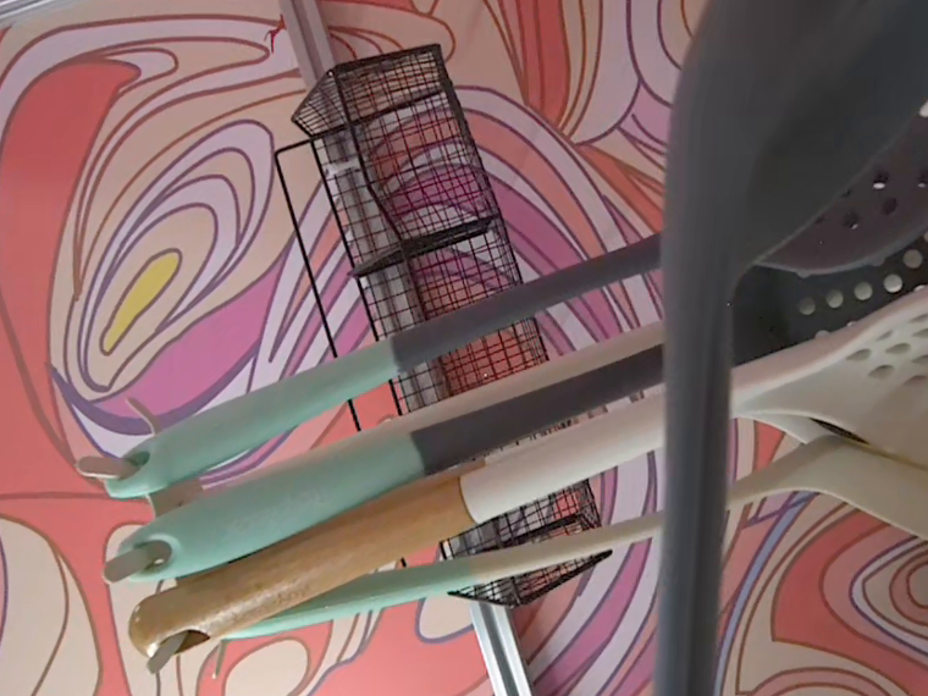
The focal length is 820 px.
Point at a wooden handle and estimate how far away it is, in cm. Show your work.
Location: (237, 594)
Edges: (129, 638), (462, 499)
Size in the image = sqrt((462 - 129)^2 + (638 - 499)^2) = 361 px
Actual size: about 12.0 cm
Distance = focal length * actual size / size in the image = 820 * 12.0 / 361 = 27.3 cm
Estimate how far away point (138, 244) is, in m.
0.705
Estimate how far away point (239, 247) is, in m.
0.707
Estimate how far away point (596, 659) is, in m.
0.710
